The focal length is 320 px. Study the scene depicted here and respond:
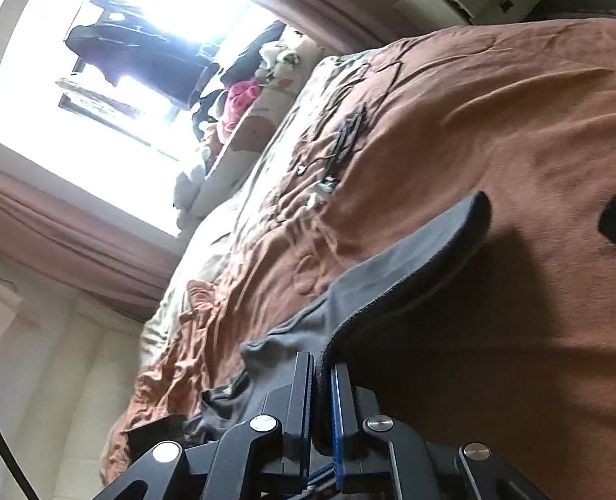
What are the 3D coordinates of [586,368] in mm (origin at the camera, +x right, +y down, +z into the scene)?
(118, 47, 94)

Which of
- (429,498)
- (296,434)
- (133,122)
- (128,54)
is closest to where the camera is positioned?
(429,498)

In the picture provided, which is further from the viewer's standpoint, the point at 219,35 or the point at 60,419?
the point at 219,35

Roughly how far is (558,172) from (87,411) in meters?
1.74

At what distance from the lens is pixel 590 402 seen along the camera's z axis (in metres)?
0.09

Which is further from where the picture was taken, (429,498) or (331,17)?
(331,17)

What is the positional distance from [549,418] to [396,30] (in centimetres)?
124.3

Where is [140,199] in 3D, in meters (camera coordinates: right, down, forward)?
(-0.885, -0.283, 1.570)

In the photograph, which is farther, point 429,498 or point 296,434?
point 296,434

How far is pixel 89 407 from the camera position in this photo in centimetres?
116.0

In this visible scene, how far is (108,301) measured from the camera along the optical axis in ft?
5.41

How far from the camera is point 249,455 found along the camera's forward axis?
0.06 m

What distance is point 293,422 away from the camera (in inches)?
3.15

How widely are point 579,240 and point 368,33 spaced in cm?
115.5

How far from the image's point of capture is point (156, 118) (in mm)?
1861

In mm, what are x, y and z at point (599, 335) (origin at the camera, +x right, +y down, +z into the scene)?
(124, 33, 94)

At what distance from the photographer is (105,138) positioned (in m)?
1.74

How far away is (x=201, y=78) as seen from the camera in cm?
144.8

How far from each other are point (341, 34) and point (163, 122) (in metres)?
1.39

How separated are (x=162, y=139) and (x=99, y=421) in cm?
173.5

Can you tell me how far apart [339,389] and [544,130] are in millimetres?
214

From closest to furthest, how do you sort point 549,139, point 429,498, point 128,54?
1. point 429,498
2. point 549,139
3. point 128,54

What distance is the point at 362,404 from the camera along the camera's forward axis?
0.09 m
